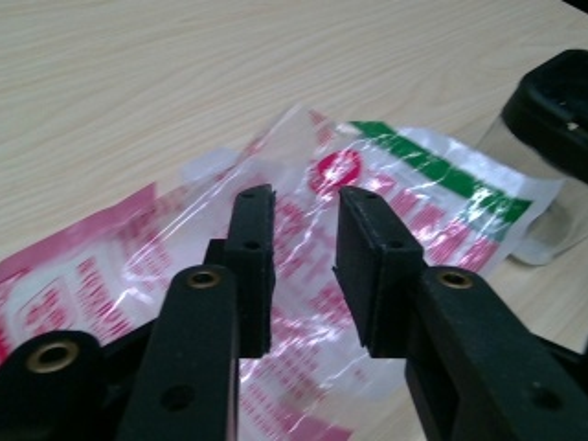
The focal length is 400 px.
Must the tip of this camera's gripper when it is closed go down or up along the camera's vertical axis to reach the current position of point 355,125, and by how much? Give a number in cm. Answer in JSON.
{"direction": "up", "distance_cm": 4.9}

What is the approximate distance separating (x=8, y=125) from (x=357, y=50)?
0.274 meters

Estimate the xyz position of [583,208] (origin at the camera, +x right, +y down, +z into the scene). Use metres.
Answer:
(0.141, -0.006, 0.199)

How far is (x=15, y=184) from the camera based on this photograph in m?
0.220

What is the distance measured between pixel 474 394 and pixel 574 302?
0.221 meters

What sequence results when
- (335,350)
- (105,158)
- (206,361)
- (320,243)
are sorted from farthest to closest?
(105,158)
(320,243)
(335,350)
(206,361)

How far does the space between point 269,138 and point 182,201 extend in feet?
0.149

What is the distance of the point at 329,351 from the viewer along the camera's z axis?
0.493 feet

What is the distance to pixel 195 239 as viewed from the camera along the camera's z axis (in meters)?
0.160

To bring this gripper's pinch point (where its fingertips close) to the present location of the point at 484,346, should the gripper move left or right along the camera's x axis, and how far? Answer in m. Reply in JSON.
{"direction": "right", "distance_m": 0.022}

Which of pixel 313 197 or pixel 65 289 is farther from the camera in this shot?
pixel 313 197

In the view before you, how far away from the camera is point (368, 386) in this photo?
149 mm

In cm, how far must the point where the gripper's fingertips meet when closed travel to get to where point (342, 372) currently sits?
6.6

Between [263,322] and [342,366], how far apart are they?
0.077m

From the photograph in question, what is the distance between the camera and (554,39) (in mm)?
417

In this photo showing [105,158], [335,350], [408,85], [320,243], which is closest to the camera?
[335,350]

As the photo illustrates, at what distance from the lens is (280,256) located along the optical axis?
6.69 inches

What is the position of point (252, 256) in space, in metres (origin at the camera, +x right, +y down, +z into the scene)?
(-0.008, 0.007, 0.079)

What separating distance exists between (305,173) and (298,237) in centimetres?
3.2

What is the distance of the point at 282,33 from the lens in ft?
1.148

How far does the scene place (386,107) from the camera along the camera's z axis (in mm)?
309

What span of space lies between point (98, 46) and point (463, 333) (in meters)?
0.336

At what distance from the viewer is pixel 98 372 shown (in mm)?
58

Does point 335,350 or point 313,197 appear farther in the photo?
point 313,197

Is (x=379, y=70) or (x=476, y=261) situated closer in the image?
(x=476, y=261)

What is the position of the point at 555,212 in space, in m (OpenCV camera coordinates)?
(0.132, -0.004, 0.204)

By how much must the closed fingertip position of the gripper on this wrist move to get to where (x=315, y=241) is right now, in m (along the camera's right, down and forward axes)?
(0.003, 0.007, 0.062)
